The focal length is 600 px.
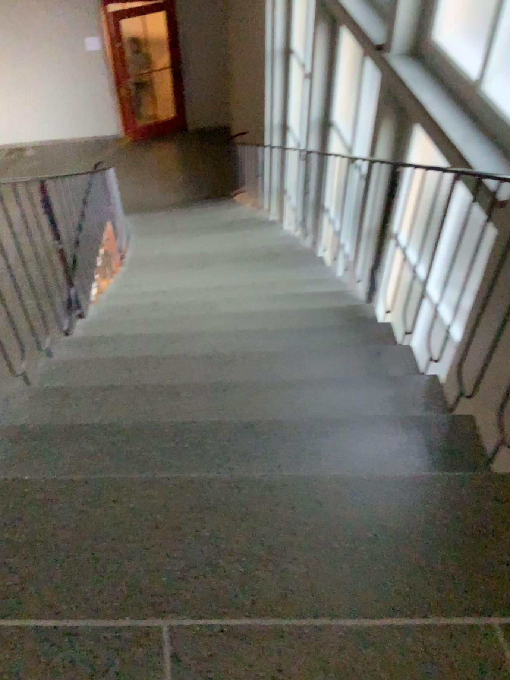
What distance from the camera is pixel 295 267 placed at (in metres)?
4.42

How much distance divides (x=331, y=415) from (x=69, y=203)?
206 cm

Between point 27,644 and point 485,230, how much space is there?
2315 mm

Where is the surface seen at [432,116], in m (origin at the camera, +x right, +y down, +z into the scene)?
(0.90, -1.14, 3.01)

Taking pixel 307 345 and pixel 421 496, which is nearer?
pixel 421 496

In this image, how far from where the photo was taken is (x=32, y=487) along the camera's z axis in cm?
158

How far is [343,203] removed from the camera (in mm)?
4140

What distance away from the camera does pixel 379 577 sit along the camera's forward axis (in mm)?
1413

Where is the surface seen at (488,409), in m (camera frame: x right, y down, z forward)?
(1.00, 0.30, 2.55)

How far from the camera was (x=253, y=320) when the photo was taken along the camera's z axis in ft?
10.4

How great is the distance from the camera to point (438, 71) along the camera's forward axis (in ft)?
10.5

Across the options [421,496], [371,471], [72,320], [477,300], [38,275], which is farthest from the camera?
[72,320]

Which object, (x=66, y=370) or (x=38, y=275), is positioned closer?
(x=66, y=370)

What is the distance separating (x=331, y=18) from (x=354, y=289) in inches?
82.0

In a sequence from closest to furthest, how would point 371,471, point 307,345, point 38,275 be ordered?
point 371,471 < point 307,345 < point 38,275

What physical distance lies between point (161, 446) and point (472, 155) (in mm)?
1965

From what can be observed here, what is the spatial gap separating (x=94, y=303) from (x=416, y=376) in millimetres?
2103

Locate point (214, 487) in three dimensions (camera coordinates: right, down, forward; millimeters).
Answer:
(-106, 388, 1574)

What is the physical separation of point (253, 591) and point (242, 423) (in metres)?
0.67

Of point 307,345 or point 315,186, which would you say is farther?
point 315,186

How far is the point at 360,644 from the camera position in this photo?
1.31 metres

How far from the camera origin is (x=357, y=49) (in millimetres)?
3942

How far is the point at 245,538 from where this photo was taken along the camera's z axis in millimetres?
1479
